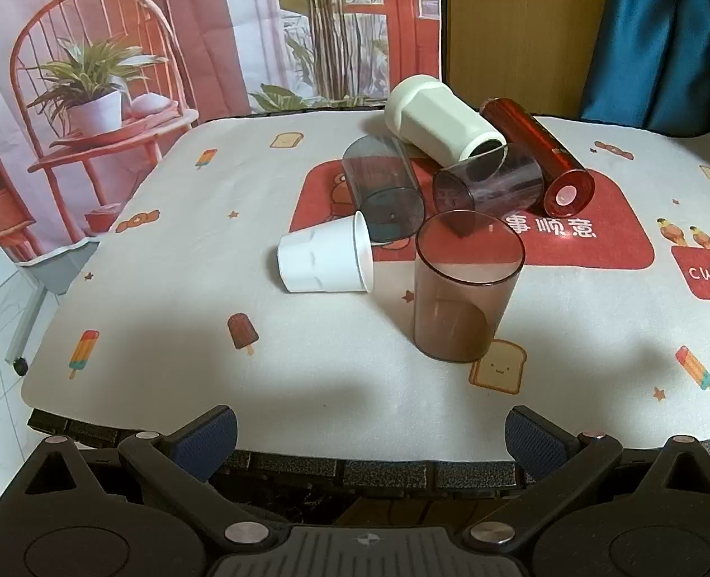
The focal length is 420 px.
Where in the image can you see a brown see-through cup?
(462, 289)

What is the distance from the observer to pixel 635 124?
0.53 meters

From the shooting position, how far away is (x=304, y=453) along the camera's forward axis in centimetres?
24.9

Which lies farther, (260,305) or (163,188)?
(163,188)

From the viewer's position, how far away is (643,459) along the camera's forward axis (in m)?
0.08

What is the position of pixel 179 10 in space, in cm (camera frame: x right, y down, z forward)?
(-30.7, -48.5, 56.0)

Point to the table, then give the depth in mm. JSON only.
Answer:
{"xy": [163, 289], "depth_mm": 356}

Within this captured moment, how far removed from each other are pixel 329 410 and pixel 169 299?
18.3cm

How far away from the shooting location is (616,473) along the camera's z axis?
7.7cm

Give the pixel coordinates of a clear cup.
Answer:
[489,182]

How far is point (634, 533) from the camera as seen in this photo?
4.8 cm

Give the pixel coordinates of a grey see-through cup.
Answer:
(382, 190)

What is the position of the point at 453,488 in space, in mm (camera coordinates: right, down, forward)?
(59, 120, 226)

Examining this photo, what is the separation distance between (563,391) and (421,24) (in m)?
0.66

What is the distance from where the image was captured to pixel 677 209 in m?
0.38

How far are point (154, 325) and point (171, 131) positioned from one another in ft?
1.85

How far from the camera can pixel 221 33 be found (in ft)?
2.01

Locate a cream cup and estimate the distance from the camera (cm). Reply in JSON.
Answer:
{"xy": [439, 118], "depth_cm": 39.8}

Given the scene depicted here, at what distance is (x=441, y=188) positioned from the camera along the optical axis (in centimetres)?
36.2

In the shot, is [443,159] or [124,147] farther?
[124,147]

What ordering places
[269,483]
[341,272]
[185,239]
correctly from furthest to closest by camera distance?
1. [185,239]
2. [341,272]
3. [269,483]

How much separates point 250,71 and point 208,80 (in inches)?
3.24

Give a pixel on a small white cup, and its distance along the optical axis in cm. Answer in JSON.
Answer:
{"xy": [325, 259], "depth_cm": 29.9}
